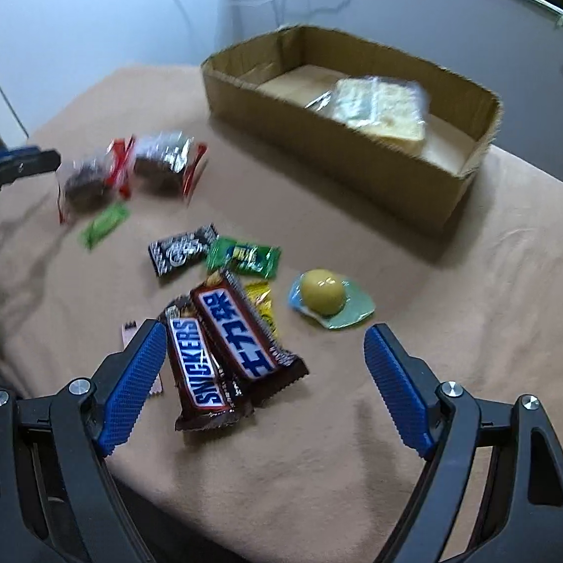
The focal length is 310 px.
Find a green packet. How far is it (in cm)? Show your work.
Pixel: (246, 256)
Edge pixels: (207, 253), (278, 264)
Size in the image = √((278 − 207)² + (264 − 253)²) = 72 px
Physical size ≈ 4.8 cm
Distance = focal length × physical size ÷ size in the image = 310 × 4.8 ÷ 72 = 20.7 cm
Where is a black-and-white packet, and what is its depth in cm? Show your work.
Pixel: (181, 249)
Edge pixels: (152, 262), (217, 239)
Size in the image = √((217 − 152)² + (262 − 239)²) = 69 px
Physical size ≈ 4.9 cm
Distance = focal length × physical size ÷ size in the image = 310 × 4.9 ÷ 69 = 22.0 cm
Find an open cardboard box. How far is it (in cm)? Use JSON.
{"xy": [310, 130], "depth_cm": 20.9}
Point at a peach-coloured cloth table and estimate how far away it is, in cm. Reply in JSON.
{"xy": [434, 353], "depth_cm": 15.8}
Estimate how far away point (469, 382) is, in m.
0.14
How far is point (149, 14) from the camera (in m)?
0.45
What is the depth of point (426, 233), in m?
0.20
